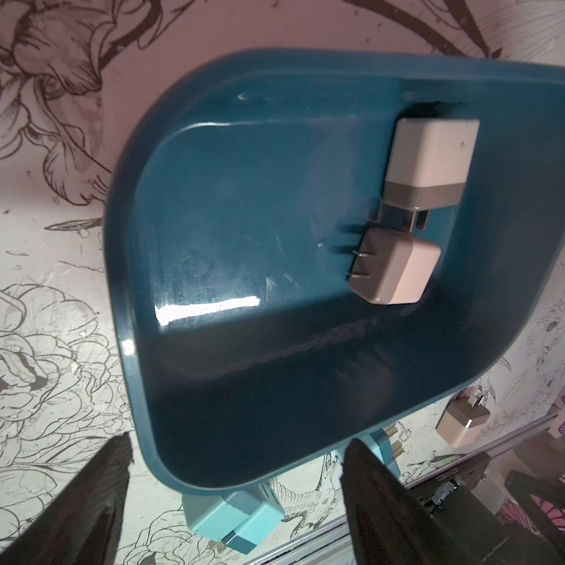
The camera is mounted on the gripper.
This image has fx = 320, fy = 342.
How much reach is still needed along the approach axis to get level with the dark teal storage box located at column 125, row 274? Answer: Something like 15 mm.
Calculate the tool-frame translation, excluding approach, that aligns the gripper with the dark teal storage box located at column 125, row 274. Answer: Move 31 mm to the left and 50 mm up.
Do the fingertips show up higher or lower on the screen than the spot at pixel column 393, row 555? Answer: In the photo, the fingertips appear higher than the spot at pixel column 393, row 555.
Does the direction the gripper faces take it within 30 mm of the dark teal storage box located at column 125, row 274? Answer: no
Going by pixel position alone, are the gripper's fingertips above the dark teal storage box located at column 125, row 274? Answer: No.
